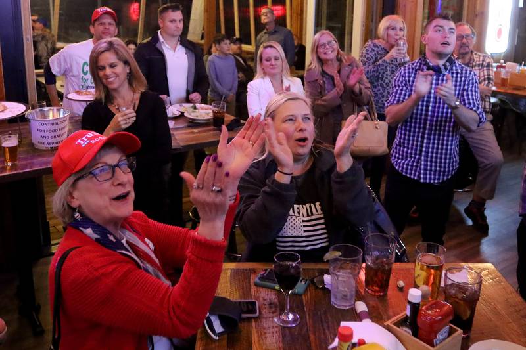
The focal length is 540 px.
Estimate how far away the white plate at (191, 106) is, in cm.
407.0
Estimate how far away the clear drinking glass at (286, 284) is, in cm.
165.1
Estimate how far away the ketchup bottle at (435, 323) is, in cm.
141.1
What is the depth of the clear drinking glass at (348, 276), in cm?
174.3
